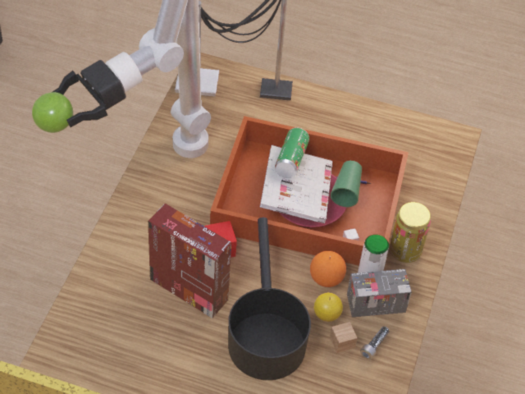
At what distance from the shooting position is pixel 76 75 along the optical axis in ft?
7.79

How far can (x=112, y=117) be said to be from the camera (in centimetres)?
372.6

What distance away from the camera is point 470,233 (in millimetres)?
3507

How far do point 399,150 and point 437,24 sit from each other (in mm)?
1547

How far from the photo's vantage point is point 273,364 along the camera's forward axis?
229.9 cm

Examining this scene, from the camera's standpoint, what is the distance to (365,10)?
4.13 m

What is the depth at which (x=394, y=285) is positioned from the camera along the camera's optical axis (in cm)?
242.4

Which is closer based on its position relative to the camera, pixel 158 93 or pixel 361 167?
pixel 361 167

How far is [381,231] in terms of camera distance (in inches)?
102.84

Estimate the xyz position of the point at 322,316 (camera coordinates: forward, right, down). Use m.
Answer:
(2.420, 0.128, 0.254)

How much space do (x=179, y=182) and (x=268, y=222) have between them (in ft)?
0.90

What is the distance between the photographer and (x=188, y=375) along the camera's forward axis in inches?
92.54

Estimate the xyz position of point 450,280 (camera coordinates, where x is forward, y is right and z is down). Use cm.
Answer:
(339.1, 56.2, 24.8)

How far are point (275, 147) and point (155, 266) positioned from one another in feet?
1.46

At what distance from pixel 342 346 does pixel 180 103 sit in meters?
0.68

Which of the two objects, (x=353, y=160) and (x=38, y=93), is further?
(x=38, y=93)

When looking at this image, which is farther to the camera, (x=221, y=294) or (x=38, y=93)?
(x=38, y=93)
